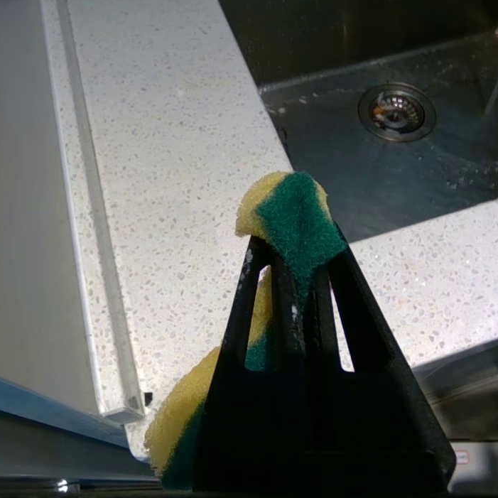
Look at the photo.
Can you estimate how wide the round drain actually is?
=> 5 in
